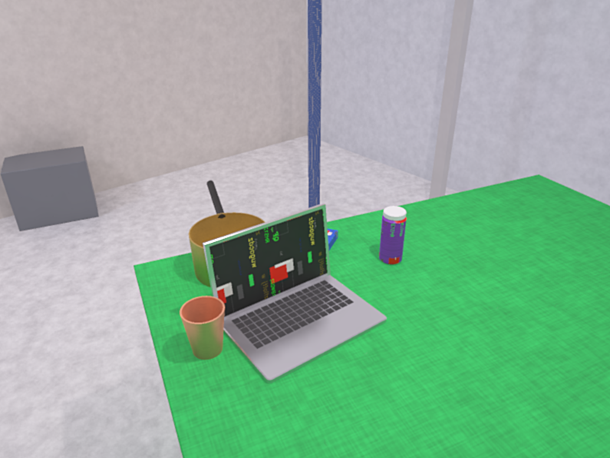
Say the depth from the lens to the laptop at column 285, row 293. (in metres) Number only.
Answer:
1.160
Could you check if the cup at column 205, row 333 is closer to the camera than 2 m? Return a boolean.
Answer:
true
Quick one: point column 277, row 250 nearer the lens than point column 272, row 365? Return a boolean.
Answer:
false
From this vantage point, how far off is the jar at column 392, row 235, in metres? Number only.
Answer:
1.243
